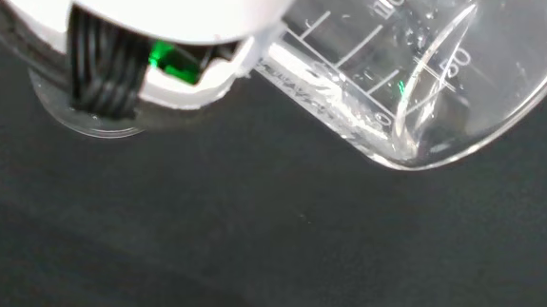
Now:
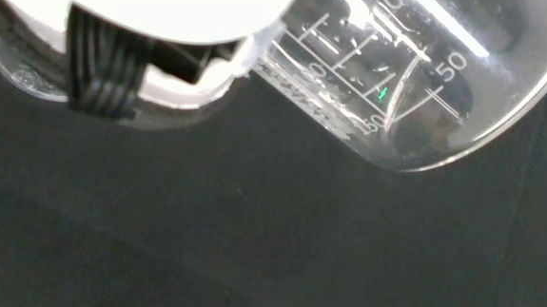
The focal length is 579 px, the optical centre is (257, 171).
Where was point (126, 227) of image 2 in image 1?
[182, 260]
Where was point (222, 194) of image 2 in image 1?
[282, 220]
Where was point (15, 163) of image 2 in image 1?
[68, 201]
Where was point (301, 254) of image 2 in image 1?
[378, 281]
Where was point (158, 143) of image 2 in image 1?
[210, 172]
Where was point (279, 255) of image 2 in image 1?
[352, 283]
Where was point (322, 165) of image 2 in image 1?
[393, 183]
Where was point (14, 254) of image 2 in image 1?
[69, 292]
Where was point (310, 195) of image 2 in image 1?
[382, 216]
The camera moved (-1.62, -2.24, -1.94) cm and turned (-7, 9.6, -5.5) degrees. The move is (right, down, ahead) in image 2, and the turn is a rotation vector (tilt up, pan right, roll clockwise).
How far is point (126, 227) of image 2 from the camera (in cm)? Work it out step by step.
Same point in image 1: (182, 260)
Lens distortion: small
With the camera's turn undone = (182, 260) rotated by (7, -9.6, 5.5) degrees = (76, 178)
Shift in x = 76 − 126 = -50 px
Pixels from centre = 76 − 257 = -181 px
Depth = (focal length × move right − pixels from centre × move ahead) / shift = (579 × (-1.62) − (-181) × (-1.94)) / (-50) = (-937.98 − 351.14) / (-50) = -1289.12 / (-50) = 25.8 cm
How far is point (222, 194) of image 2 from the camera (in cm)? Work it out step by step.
Same point in image 1: (282, 220)
Lens distortion: small
With the camera's turn undone = (282, 220) rotated by (7, -9.6, 5.5) degrees = (183, 147)
Shift in y = 147 − 194 = -47 px
Pixels from centre = 147 − 171 = -24 px
Depth = (focal length × move down − pixels from centre × move ahead) / shift = (579 × (-2.24) − (-24) × (-1.94)) / (-47) = (-1296.96 − 46.56) / (-47) = -1343.52 / (-47) = 28.6 cm
